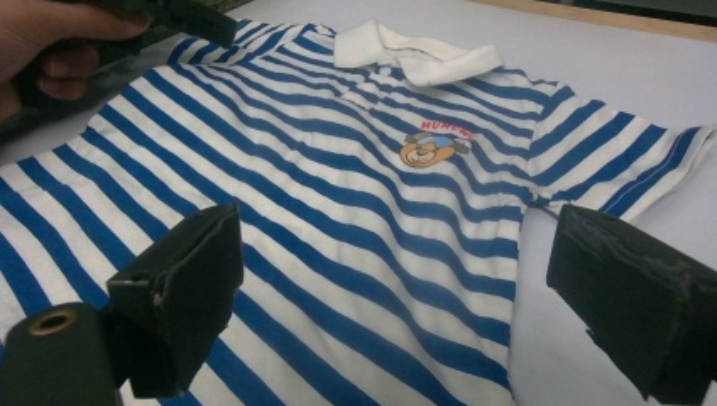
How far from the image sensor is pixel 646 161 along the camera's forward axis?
199 millimetres

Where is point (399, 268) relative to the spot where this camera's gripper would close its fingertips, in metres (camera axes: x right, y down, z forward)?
(0.009, 0.021, 0.043)

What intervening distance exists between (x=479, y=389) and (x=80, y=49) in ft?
1.00

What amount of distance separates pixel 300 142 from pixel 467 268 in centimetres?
12.5

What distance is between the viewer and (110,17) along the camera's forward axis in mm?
236

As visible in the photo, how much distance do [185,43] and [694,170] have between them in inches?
14.29

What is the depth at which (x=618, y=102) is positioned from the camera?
24.7 cm

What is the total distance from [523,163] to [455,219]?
0.06m

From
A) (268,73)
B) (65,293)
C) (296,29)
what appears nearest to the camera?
(65,293)

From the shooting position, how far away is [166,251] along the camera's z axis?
0.07 meters

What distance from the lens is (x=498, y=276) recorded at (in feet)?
0.50

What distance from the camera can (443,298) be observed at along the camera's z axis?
0.478 ft

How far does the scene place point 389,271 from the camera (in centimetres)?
15.2

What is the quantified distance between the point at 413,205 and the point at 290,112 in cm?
11.6

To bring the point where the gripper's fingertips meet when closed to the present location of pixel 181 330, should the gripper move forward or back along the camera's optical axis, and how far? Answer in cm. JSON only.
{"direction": "back", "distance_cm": 4.6}

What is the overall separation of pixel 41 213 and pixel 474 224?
0.720 feet

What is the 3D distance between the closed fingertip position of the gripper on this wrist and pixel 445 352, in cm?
5.5

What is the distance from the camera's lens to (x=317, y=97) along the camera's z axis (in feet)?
0.82

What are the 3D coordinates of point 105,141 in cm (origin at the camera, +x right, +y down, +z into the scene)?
(-16.1, -3.9, 23.3)

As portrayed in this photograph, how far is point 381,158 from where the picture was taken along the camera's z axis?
0.678 ft

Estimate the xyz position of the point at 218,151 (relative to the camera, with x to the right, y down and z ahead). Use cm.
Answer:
(-8.4, -3.1, 22.2)

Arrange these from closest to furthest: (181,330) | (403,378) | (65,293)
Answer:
1. (181,330)
2. (403,378)
3. (65,293)

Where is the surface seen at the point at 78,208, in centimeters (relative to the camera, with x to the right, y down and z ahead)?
(-14.6, 0.3, 19.1)

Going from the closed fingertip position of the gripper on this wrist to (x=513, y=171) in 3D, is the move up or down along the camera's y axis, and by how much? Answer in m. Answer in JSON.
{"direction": "up", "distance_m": 0.023}

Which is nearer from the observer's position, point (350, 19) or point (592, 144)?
point (592, 144)

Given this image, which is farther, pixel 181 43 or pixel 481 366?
pixel 181 43

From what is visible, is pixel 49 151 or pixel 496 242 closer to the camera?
pixel 496 242
